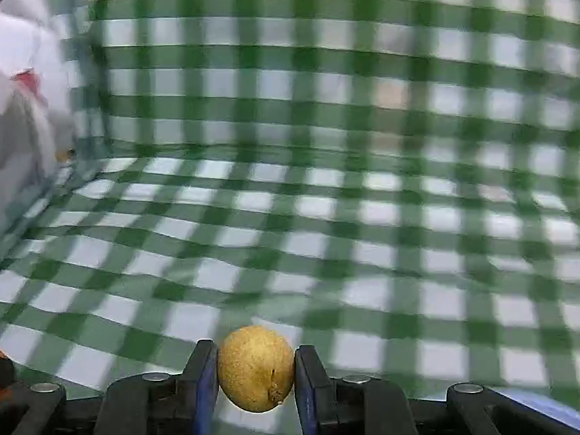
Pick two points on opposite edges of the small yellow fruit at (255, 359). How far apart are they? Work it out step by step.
True size ≈ 2.3 cm
Edges: (254, 411), (256, 326)
Apparent size = sqrt((256 - 254)^2 + (411 - 326)^2) = 85 px
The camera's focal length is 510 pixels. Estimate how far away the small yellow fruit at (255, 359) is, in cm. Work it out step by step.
Depth = focal length * true size / apparent size = 510 * 2.3 / 85 = 13.8 cm
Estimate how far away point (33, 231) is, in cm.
47.6
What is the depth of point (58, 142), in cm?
53.2
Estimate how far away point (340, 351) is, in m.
0.346
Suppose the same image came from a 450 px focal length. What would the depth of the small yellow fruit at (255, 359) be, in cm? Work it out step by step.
Depth = focal length * true size / apparent size = 450 * 2.3 / 85 = 12.2 cm
